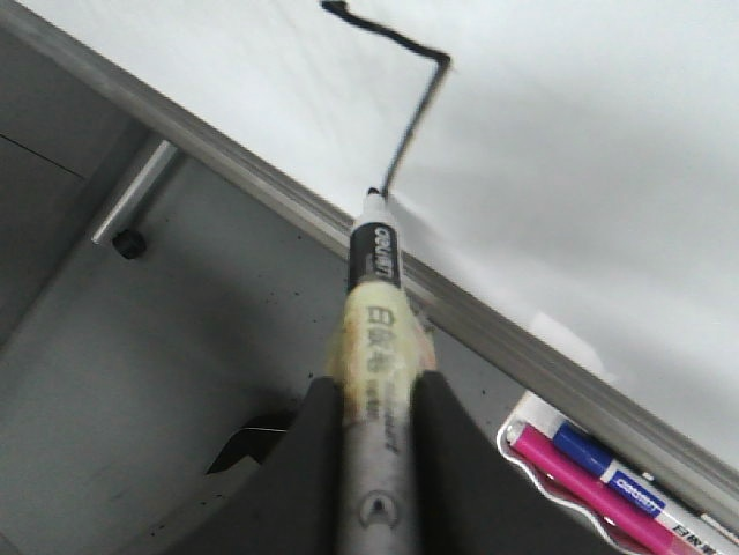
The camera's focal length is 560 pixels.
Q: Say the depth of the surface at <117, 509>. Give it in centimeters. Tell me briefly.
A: 118.8 cm.
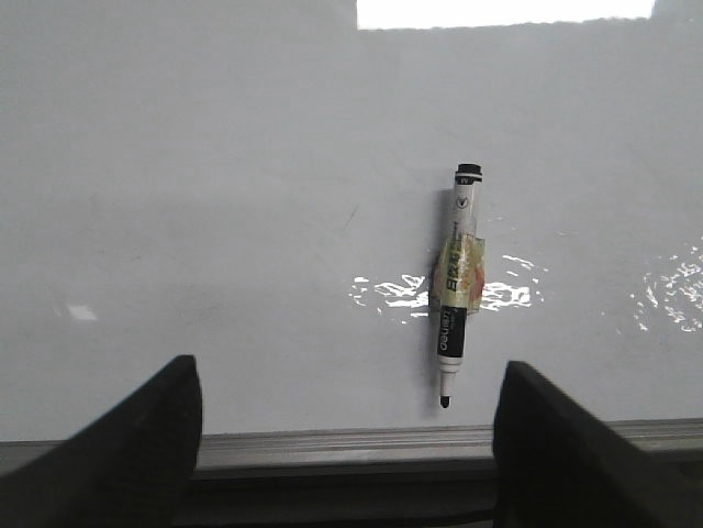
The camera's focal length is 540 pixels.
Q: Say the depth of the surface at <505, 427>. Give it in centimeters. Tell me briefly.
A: 10.9 cm.
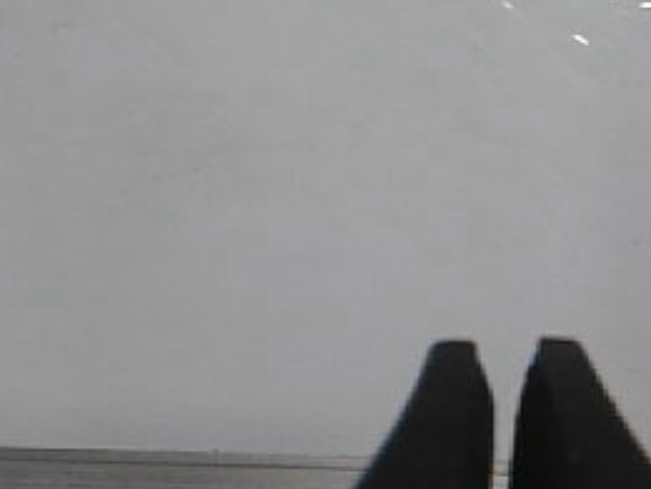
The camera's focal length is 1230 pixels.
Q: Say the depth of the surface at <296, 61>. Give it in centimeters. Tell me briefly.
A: 31.4 cm.
